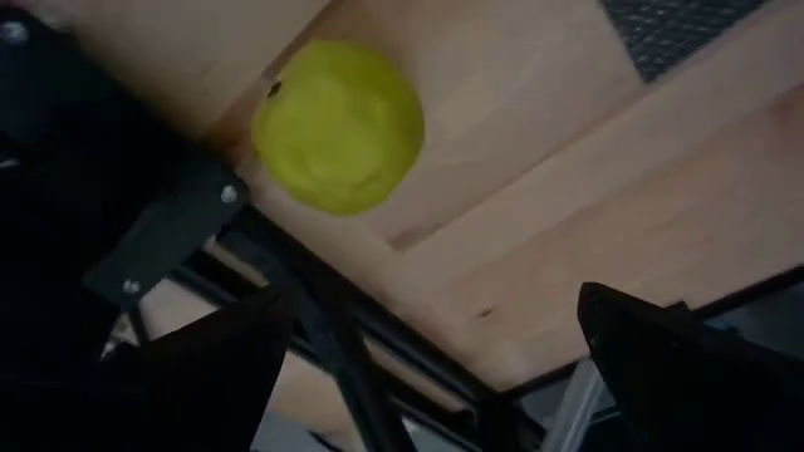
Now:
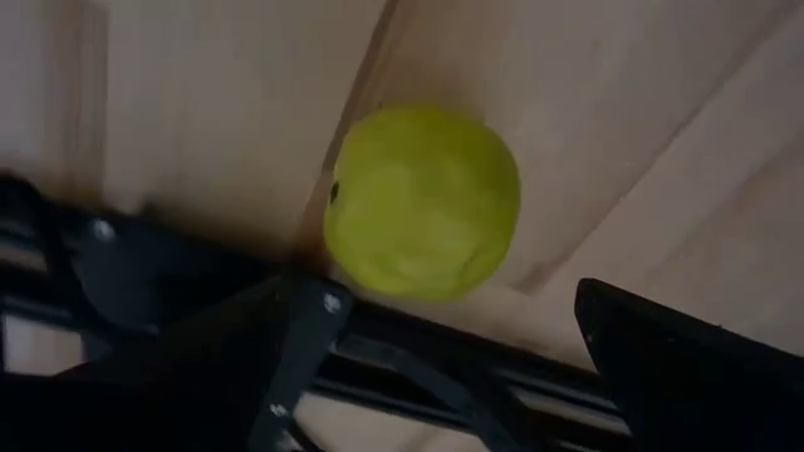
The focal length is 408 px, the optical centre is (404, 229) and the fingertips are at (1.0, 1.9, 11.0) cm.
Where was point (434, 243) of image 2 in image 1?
[344, 156]
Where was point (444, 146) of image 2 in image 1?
[378, 84]
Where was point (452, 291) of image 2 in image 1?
[344, 204]
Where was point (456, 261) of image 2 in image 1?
[358, 174]
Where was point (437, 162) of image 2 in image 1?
[367, 93]
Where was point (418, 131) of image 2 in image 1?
[362, 65]
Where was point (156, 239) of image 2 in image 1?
[74, 66]
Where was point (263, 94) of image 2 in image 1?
out of view
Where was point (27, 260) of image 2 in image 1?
out of view
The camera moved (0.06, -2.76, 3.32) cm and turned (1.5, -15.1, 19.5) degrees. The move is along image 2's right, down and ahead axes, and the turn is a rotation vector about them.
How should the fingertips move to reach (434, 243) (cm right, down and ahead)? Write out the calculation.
Match in image 1: (344, 156)
Lens distortion: small
With the camera's turn undone = (344, 156) rotated by (-1.5, 15.1, -19.5) degrees = (431, 173)
Parallax in y = 173 − 243 = -70 px
Pixels from centre = 173 − 229 = -56 px
Depth = (focal length × move down − pixels from centre × move ahead) ÷ parallax = (408 × (-2.76) − (-56) × 3.32) ÷ (-70) = (-1126.08 − (-185.92)) ÷ (-70) = -940.16 ÷ (-70) = 13.4 cm
Right of the camera = (x − centre x) × depth ÷ focal length = (434 − 404) × 13.4 ÷ 408 = 1.0 cm
Down from the camera = (y − centre y) × depth ÷ focal length = (243 − 229) × 13.4 ÷ 408 = 0.5 cm
From the fingertips = (right, down, depth) − fingertips = (1.0, 0.5, 13.4) − (1.0, 1.9, 11.0) = (0.0, -1.4, 2.4) cm
Is that point where the fingertips would close? no
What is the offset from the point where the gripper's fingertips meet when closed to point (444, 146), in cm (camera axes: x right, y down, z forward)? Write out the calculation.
Match in image 1: (378, 84)
Lens distortion: small
With the camera's turn undone = (378, 84) rotated by (-1.5, 15.1, -19.5) degrees = (439, 94)
Parallax in y = 94 − 146 = -52 px
Pixels from centre = 94 − 229 = -135 px
Depth = (focal length × move down − pixels from centre × move ahead) ÷ parallax = (408 × (-2.76) − (-135) × 3.32) ÷ (-52) = (-1126.08 − (-448.2)) ÷ (-52) = -677.88 ÷ (-52) = 13.0 cm
Right of the camera = (x − centre x) × depth ÷ focal length = (444 − 404) × 13.0 ÷ 408 = 1.3 cm
Down from the camera = (y − centre y) × depth ÷ focal length = (146 − 229) × 13.0 ÷ 408 = -2.6 cm
From the fingertips = (right, down, depth) − fingertips = (1.3, -2.6, 13.0) − (1.0, 1.9, 11.0) = (0.3, -4.5, 2.0) cm
Is that point where the fingertips would close? no
